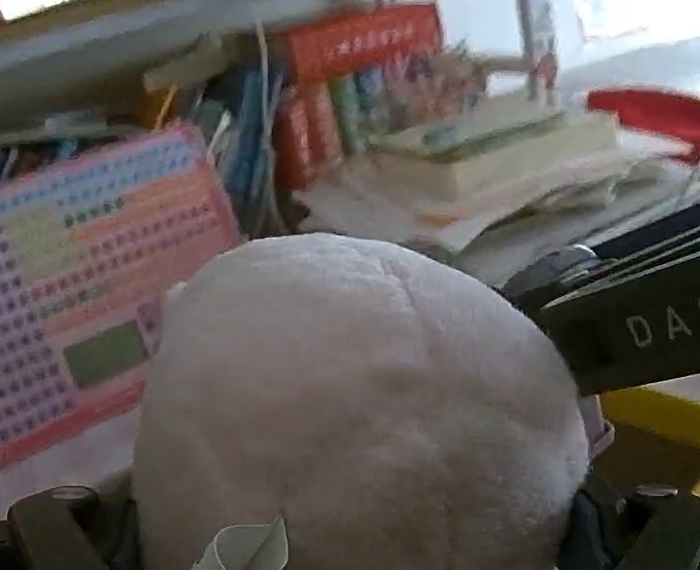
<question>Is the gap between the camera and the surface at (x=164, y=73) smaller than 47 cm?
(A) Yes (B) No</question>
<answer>B</answer>
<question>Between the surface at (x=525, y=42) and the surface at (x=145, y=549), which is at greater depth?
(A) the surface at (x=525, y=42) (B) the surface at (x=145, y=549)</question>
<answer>A</answer>
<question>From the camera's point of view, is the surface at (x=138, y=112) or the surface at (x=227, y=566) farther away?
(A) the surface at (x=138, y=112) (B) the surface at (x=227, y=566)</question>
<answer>A</answer>
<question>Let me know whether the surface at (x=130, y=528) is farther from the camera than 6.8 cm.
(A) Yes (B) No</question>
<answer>A</answer>
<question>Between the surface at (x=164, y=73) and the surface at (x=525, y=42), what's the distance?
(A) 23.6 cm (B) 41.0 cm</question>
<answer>B</answer>
